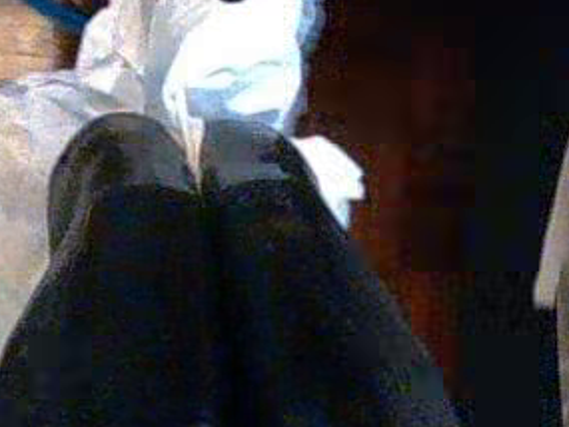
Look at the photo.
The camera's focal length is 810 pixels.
Q: Of the surface at column 218, row 176 and the surface at column 240, row 98, which has the smaller depth?
A: the surface at column 218, row 176
Q: depth of the surface at column 28, row 180
Give it in cm.
A: 10.6 centimetres
Q: Check whether the surface at column 360, row 304 lies at a greater depth than the surface at column 260, row 94.
A: no
Q: I'm trying to tell which is farther from the camera, the surface at column 88, row 94 or the surface at column 20, row 62.
A: the surface at column 20, row 62
